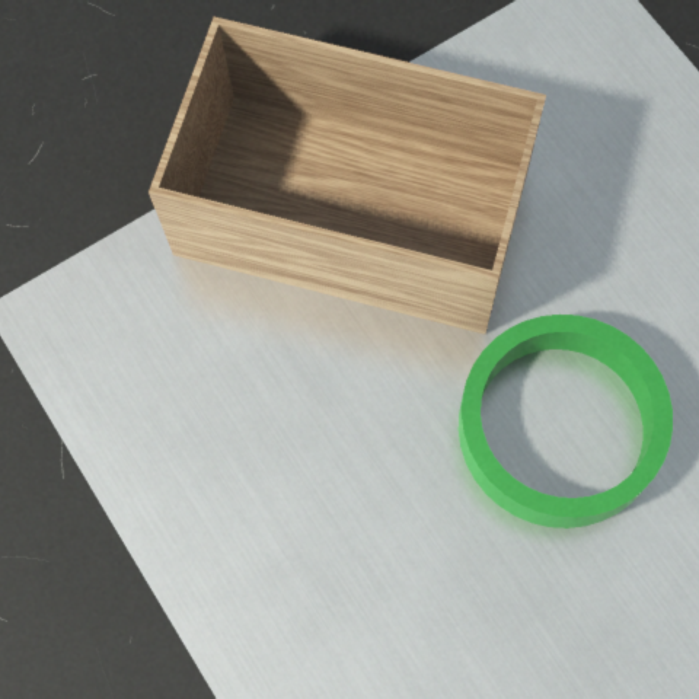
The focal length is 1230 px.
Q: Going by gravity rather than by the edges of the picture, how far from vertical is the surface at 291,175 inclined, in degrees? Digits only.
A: 90
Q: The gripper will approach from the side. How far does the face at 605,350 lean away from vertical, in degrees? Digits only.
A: 1
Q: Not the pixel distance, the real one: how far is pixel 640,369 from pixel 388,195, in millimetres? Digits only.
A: 148
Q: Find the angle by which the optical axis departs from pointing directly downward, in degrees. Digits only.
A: 19
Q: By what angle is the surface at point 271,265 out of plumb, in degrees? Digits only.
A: 0
